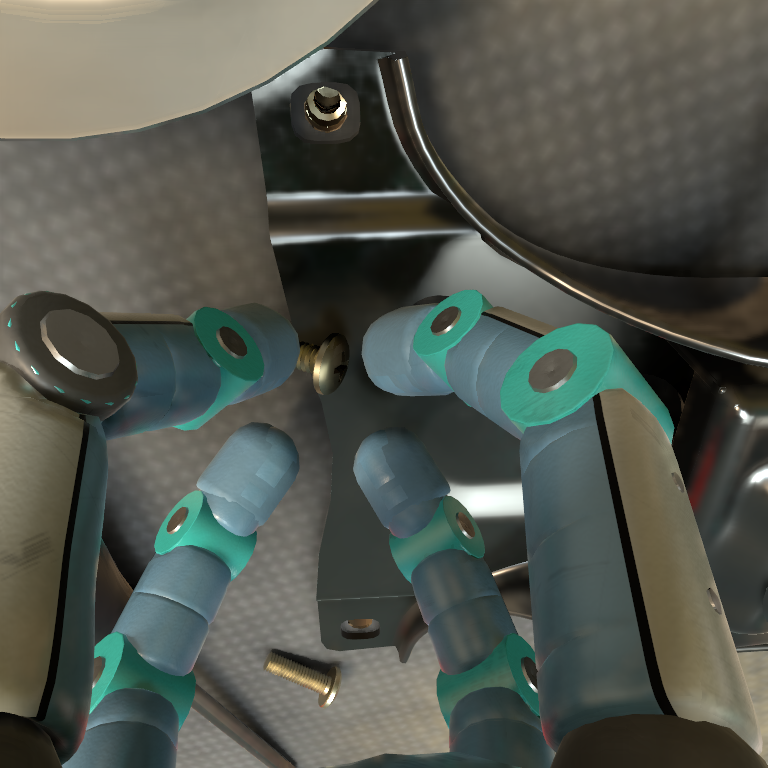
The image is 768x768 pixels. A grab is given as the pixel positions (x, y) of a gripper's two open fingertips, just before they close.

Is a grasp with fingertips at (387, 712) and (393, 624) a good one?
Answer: No

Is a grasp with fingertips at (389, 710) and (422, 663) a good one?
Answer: No

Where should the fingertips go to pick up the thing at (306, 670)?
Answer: [[293, 701], [321, 638]]

